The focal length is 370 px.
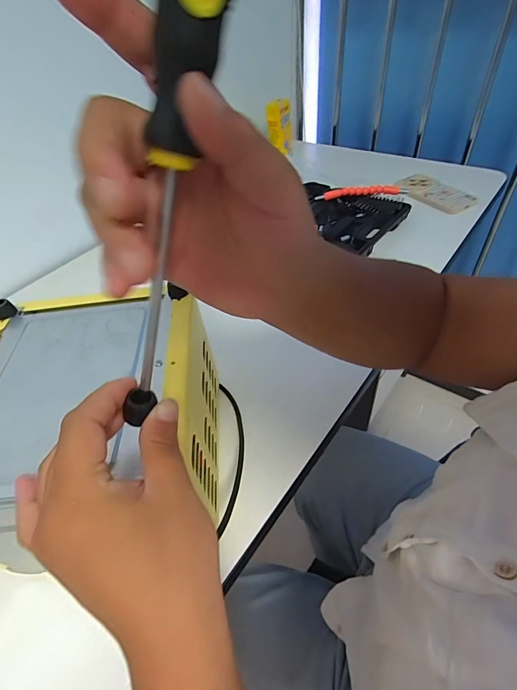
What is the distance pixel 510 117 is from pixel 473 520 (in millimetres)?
983

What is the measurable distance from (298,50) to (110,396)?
5.189 feet

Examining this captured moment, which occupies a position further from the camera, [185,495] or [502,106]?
[502,106]

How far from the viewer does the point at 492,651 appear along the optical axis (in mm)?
178

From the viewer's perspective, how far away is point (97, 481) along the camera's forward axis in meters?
0.151

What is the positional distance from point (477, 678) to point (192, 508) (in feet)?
0.522

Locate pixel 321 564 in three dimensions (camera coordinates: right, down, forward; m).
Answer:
(0.102, 0.357, 0.595)

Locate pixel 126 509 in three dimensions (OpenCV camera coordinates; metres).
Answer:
(-0.054, 0.068, 0.150)

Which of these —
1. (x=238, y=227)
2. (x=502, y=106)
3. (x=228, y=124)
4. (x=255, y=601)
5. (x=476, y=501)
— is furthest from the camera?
(x=502, y=106)

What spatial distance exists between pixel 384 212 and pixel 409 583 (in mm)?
629

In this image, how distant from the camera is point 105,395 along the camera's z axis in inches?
6.99

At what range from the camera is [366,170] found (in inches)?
39.00

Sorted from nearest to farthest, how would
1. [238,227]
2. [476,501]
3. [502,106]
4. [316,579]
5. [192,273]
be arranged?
[238,227]
[192,273]
[476,501]
[316,579]
[502,106]

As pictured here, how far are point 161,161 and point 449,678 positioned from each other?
27.2cm

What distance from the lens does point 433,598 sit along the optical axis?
0.221 metres

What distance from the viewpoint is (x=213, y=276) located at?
0.174 metres

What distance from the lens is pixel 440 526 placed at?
24.9cm

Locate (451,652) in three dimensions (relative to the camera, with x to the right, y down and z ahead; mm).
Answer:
(101, 161, 191)

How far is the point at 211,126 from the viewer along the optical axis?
0.117 meters

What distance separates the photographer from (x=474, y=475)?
254 millimetres

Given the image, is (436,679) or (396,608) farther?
(396,608)

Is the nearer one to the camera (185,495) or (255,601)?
(185,495)

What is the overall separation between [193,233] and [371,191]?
66.1cm
